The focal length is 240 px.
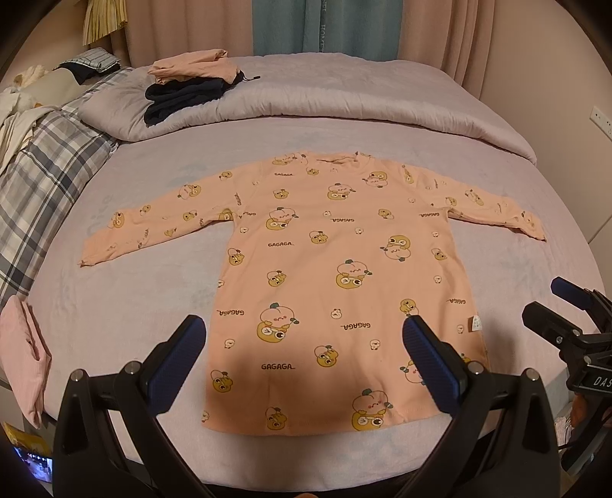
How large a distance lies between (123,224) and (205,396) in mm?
299

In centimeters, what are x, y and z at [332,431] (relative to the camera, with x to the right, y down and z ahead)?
(2.5, 15.8, 16.9)

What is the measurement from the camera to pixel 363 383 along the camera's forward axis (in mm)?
197

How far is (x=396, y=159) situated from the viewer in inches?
16.56

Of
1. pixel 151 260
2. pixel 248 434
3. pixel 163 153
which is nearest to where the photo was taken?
pixel 248 434

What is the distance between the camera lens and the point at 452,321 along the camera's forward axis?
9.16 inches

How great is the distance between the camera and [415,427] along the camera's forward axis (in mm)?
166

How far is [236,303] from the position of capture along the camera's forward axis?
0.242 m

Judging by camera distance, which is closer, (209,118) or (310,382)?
(310,382)

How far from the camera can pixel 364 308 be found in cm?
24.3

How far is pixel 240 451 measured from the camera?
0.154m

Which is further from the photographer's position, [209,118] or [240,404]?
[209,118]

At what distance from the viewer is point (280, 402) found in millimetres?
185

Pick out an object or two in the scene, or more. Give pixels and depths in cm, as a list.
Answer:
- peach shirt [325,268]: 27.2 cm
- bed [134,287]: 24.4 cm

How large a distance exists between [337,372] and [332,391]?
0.019 metres

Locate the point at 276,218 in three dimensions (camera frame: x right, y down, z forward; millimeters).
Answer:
(-38, -48, 315)

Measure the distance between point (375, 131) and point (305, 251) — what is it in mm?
381

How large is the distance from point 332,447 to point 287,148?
46.0 cm
